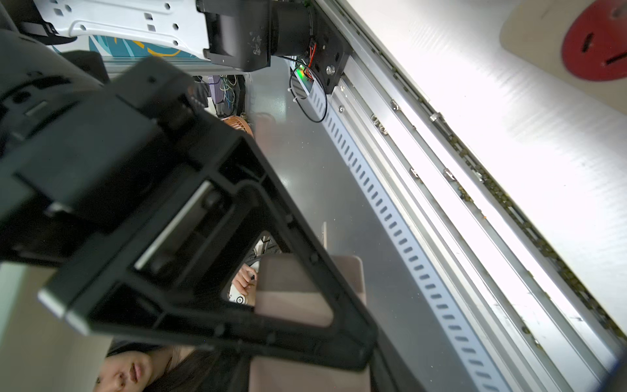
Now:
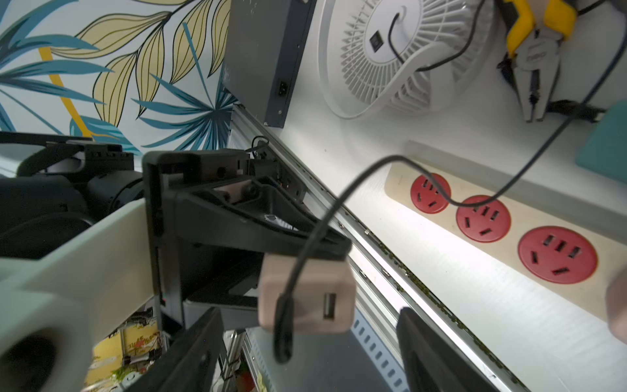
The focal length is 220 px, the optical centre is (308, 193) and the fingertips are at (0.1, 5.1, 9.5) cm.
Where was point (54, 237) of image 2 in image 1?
out of view
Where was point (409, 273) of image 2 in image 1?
[486, 180]
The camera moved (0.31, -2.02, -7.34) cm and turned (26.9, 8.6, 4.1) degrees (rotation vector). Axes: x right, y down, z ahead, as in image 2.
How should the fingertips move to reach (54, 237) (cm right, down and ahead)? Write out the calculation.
Match in image 1: out of view, so can't triangulate
Depth ≈ 12.2 cm
Right of the camera = (x − centre x) × depth / focal length = (54 − 308) × 12.2 / 220 = -14.1 cm
Down from the camera = (y − centre y) × depth / focal length = (237 − 193) × 12.2 / 220 = 2.4 cm
Offset = (right, down, depth) − fingertips = (-14.1, 2.4, 12.2) − (0.1, 5.1, 9.5) = (-14.2, -2.7, 2.7) cm
If I closed now, would that point be between the fingertips? no
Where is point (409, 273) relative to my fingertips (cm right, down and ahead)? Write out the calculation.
Match in image 1: (486, 180)
Lens distortion: small
Without the rotation = (486, 180) rotated by (-26.9, -8.6, -4.1) degrees = (449, 273)
Parallax in x = 449 − 409 = 40 px
Pixels from centre = 449 − 308 = 141 px
Depth = (focal length × move right − pixels from centre × move ahead) / parallax = (220 × 0.31 − 141 × (-7.34)) / 40 = (68.2 − (-1034.94)) / 40 = 1103.14 / 40 = 27.6 cm
Right of the camera ≈ 12.7 cm
Down from the camera ≈ 9.4 cm
Offset = (right, down, depth) − fingertips = (12.7, 9.4, 27.6) − (0.1, 5.1, 9.5) = (12.6, 4.3, 18.1) cm
If I closed now, would that point be between the fingertips? no
